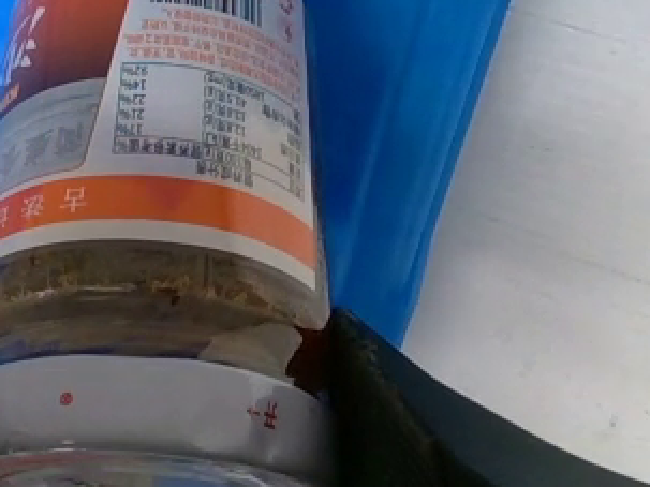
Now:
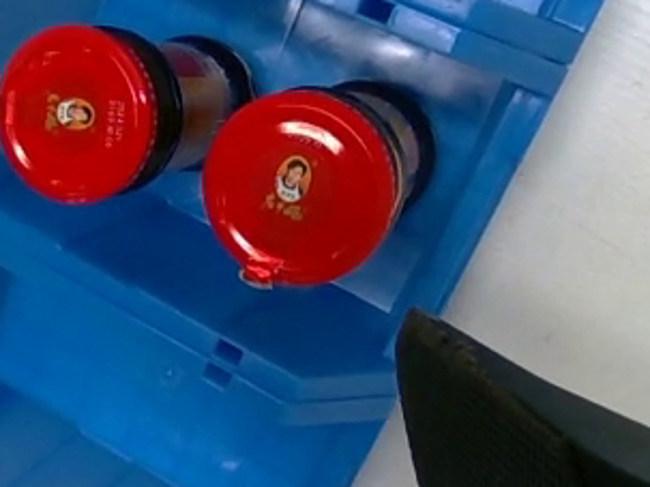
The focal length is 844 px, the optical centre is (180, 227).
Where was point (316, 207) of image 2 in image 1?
out of view
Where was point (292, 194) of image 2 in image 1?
out of view
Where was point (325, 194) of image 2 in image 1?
out of view
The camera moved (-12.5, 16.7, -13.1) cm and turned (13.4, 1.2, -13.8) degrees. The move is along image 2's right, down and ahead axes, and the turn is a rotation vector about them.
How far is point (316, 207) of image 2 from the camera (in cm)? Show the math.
In image 1: out of view, so can't triangulate
Depth ≈ 27.9 cm
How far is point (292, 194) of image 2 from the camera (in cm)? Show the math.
In image 1: out of view, so can't triangulate
Depth ≈ 28.1 cm
